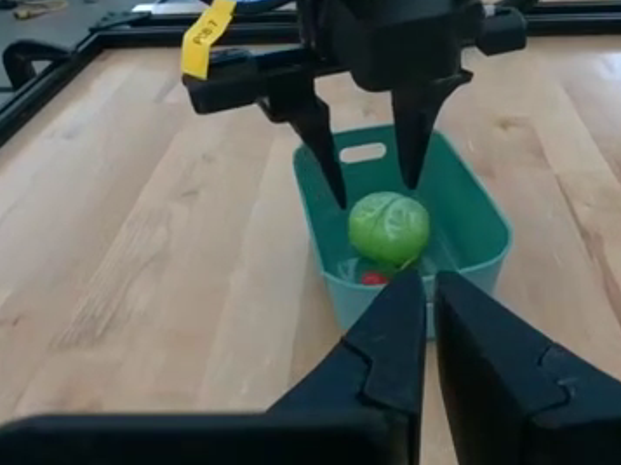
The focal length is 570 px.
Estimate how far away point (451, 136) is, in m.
0.49
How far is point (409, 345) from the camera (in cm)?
7.4
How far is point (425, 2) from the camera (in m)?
0.22
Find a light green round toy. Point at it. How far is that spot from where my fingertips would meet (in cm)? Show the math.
Where the fingertips would meet: pixel (432, 301), depth ~ 11.0 cm
Light green round toy: pixel (388, 216), depth ~ 33.3 cm
Forward = object depth - fingertip depth = 33.3 - 11.0 = 22.3 cm
Right of the fingertips ~ -0.5 cm
Down from the fingertips ~ -1.1 cm
Total distance = sqrt(forward**2 + right**2 + down**2) = sqrt(22.3**2 + (-0.5)**2 + (-1.1)**2) = 22.3 cm
